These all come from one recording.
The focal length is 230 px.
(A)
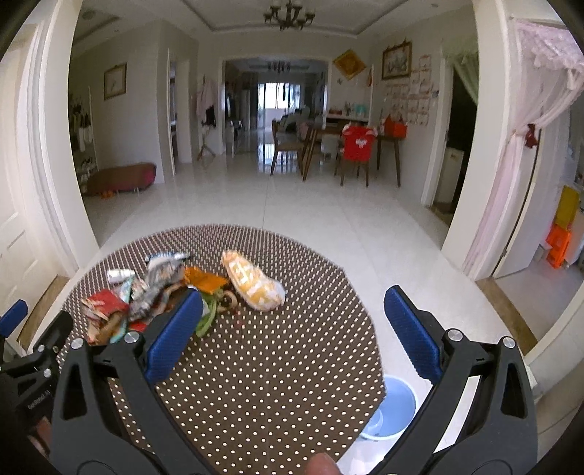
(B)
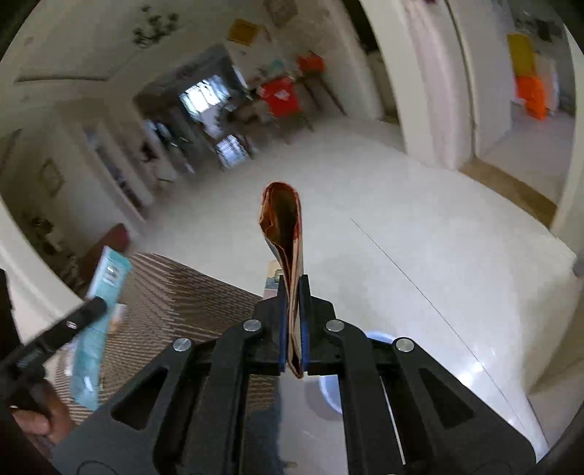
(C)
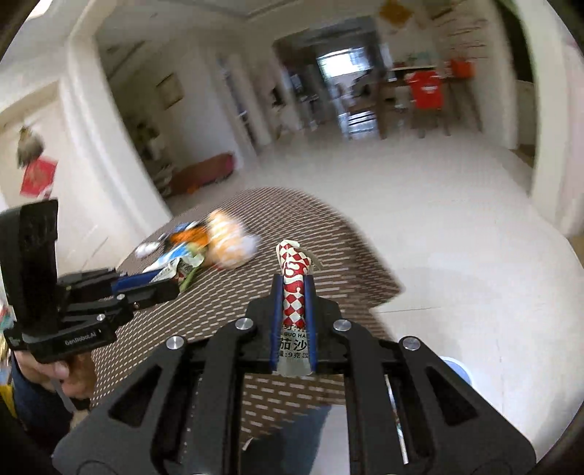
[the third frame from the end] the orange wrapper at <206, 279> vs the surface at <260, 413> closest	The surface at <260, 413>
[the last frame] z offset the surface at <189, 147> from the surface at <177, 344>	10.9 feet
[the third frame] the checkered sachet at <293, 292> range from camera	0.4 feet
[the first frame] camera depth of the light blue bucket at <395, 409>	1.9 feet
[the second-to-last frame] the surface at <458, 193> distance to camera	3.8 feet
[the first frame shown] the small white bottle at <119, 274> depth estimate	1.1 feet
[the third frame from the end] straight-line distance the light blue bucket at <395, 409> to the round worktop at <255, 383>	2.5 feet
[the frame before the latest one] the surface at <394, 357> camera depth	0.2 feet
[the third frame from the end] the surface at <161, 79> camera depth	7.8 feet
